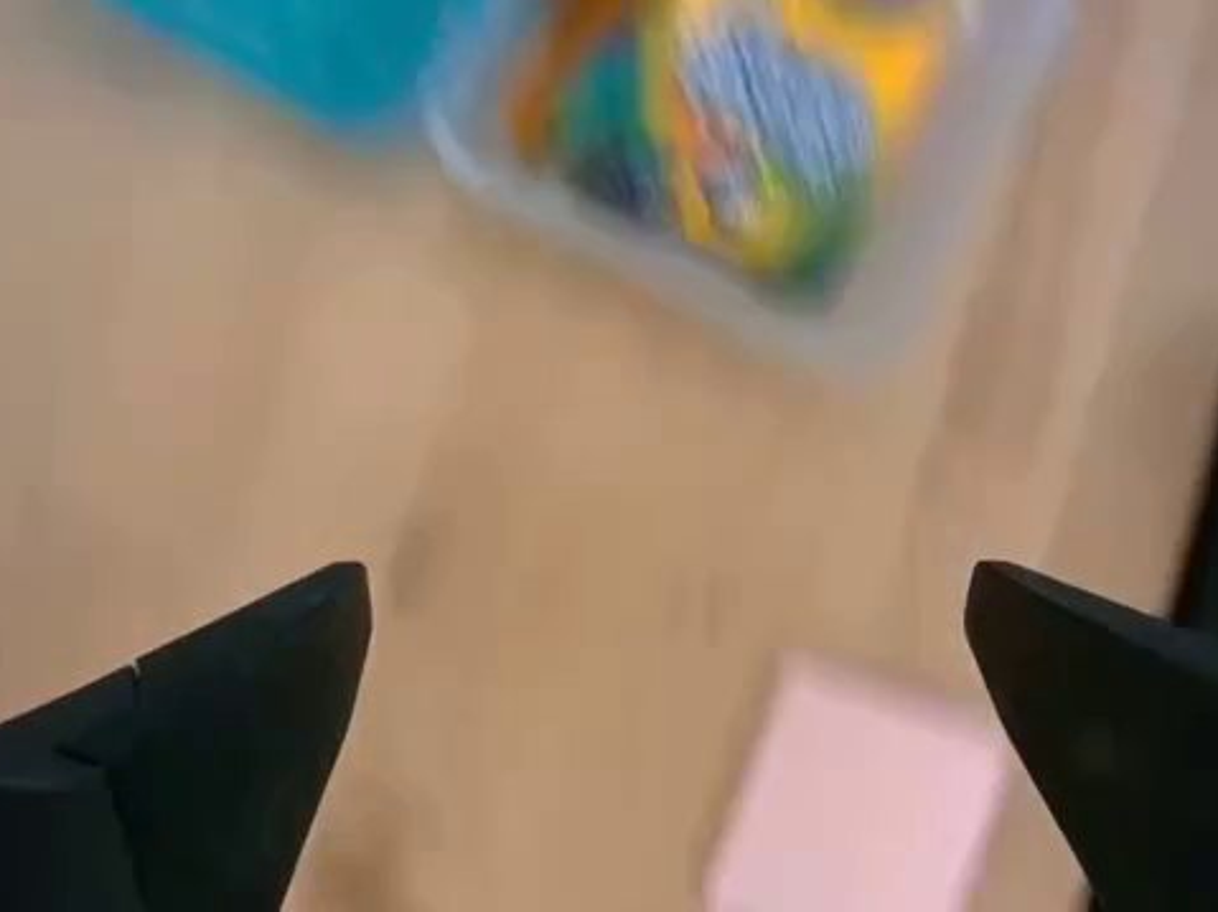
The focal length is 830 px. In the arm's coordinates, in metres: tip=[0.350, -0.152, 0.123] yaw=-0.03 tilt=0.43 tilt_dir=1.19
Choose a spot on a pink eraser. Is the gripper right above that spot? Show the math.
Pink eraser: at (860, 824)
Where the gripper would land: (562, 559)
Gap right in the picture ≈ 0.082 m
Gap up in the picture ≈ -0.073 m
Picture right, in the arm's axes = (cos(yaw), sin(yaw)) = (cos(-0.03), sin(-0.03)) = (1.000, -0.030)
Picture up, in the arm's axes = (-sin(yaw), cos(yaw)) = (0.030, 1.000)
Move = gap right × picture right + gap up × picture up = 0.082 × (1.000, -0.030) + (-0.073) × (0.030, 1.000) = (0.080, -0.075) m
Target = tip + move = (0.350, -0.152) + (0.080, -0.075) = (0.430, -0.227) m
Distance to move = √(0.080² + (-0.075)²) = 0.110 m
Lined up (within 0.02 m)? 0.110 ≥ 0.02, so no
